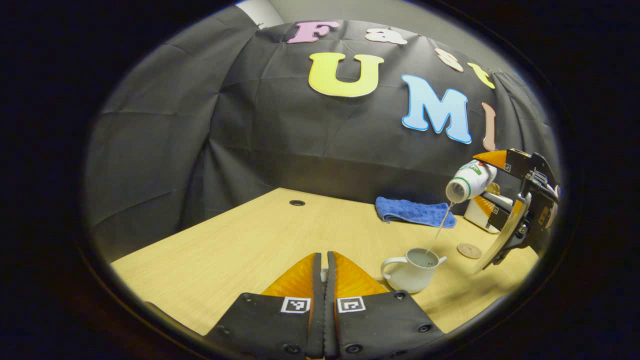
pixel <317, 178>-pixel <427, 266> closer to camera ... pixel <427, 266>
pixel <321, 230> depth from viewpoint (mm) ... 410
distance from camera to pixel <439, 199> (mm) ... 615
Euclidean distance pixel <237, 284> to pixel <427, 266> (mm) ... 298
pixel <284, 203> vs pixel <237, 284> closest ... pixel <237, 284>
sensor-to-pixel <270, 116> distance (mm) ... 639
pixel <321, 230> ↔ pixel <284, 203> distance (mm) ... 221
